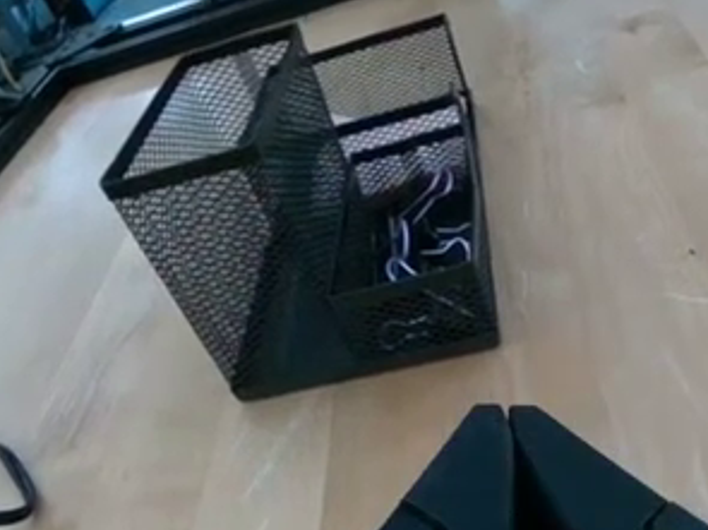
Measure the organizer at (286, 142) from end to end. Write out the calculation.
True size ≈ 13.9 cm
Opposite edges: (263, 34), (338, 379)
Apparent size = sqrt((338 - 263)^2 + (379 - 34)^2) = 353 px
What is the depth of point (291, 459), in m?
0.265
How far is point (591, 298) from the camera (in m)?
0.280
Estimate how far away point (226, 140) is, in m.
0.312
